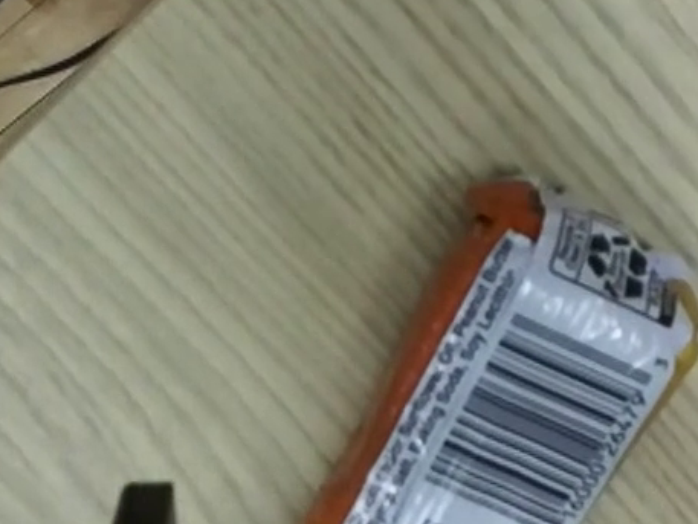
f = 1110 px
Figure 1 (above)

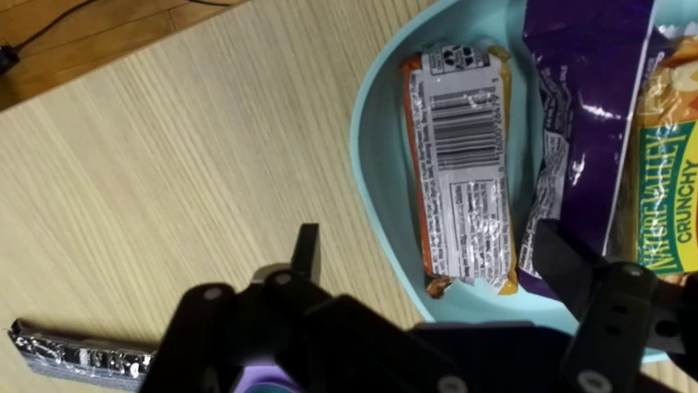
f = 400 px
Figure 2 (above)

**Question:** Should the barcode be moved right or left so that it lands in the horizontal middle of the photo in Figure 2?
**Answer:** Left.

